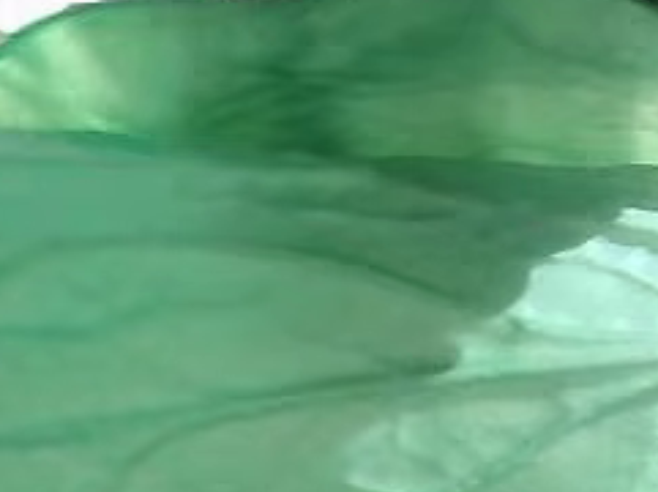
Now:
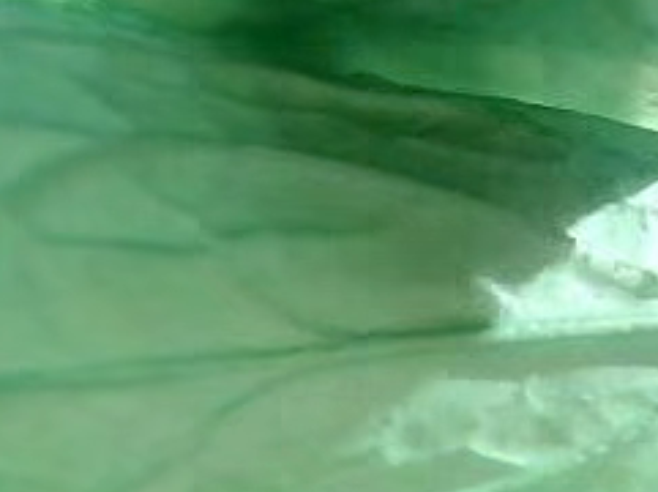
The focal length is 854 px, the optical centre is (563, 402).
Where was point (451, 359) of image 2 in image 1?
moved
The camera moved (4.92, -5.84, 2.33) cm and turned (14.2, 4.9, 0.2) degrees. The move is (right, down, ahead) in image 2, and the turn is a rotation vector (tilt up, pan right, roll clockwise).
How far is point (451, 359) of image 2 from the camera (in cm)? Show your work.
Same point in image 1: it moved, so can't triangulate
Estimated depth ≈ 10.5 cm
